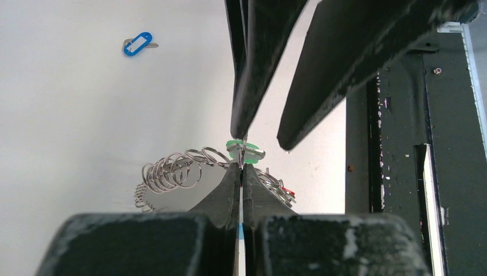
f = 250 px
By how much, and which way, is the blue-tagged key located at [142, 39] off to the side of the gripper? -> 15.0 centimeters left
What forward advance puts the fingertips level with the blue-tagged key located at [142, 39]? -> 26.7 centimeters
